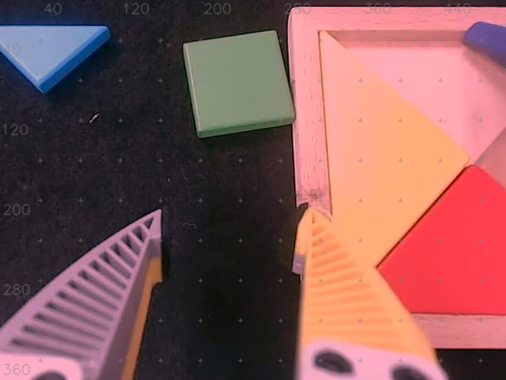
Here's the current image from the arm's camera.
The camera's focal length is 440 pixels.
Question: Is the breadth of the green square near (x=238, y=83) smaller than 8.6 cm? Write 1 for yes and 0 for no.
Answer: 1

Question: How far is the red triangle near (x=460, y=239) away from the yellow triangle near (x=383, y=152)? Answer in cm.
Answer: Straight line: 3.8 cm.

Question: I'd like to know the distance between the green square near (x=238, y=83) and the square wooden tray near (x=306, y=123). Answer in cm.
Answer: 2.8 cm

